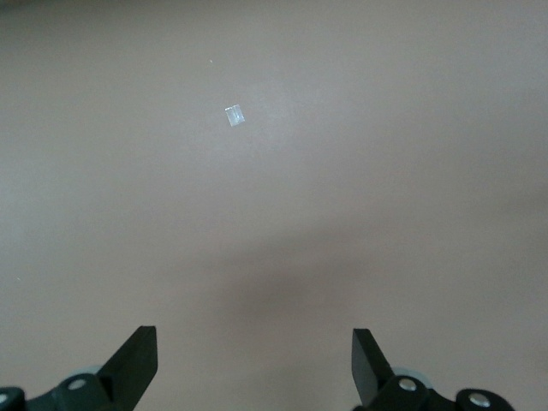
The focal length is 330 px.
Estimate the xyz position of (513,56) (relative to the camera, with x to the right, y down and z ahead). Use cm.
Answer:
(37.7, -24.2, 52.4)

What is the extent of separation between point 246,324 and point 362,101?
433mm

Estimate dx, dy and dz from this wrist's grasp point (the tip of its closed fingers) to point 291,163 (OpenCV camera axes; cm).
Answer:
(3.5, -13.9, 38.7)

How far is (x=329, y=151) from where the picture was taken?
21.59 inches

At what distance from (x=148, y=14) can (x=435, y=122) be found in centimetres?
48.9

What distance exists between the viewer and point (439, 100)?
0.535 m

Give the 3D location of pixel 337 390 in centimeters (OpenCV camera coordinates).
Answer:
(11.4, 33.8, 61.6)

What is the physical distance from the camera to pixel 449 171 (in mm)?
553

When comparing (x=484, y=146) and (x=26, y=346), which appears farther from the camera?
(x=26, y=346)

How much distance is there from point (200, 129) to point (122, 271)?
0.283 metres

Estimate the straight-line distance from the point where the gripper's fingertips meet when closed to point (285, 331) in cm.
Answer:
46.3

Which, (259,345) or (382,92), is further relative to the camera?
(259,345)

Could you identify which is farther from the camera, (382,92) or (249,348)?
(249,348)

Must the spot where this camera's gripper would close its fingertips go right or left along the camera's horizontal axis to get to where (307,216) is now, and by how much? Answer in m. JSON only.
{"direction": "right", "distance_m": 0.063}

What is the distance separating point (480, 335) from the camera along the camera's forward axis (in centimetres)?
59.9

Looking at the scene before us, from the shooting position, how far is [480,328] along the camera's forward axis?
0.597m

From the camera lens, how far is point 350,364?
1.992 feet

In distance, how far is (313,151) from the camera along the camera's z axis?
0.548m

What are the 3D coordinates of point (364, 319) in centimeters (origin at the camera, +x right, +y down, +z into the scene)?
(15.7, 19.9, 59.4)

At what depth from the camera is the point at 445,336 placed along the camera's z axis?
599 millimetres

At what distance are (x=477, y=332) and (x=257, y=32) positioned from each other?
0.645m

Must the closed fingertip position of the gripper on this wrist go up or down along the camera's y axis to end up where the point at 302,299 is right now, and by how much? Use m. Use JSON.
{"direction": "down", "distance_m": 0.097}

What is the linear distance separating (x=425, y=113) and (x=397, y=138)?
0.192 feet

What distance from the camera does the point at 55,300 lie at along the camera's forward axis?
0.590 m

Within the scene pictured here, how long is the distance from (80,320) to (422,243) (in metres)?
0.624
